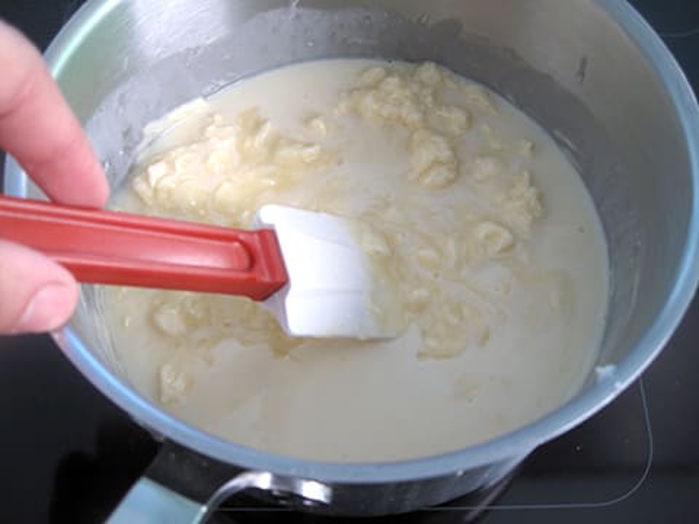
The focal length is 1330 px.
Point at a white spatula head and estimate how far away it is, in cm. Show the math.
Position in the image: (325, 277)
Edges: (280, 205), (364, 338)
Size in the image = √((364 − 280)² + (338 − 205)²) = 157 px
Physical size ≈ 5.8 cm
Depth = focal length × physical size / size in the image = 1330 × 5.8 / 157 = 49.1 cm
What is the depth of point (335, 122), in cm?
57.3
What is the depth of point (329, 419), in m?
0.49
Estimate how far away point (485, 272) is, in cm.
52.6
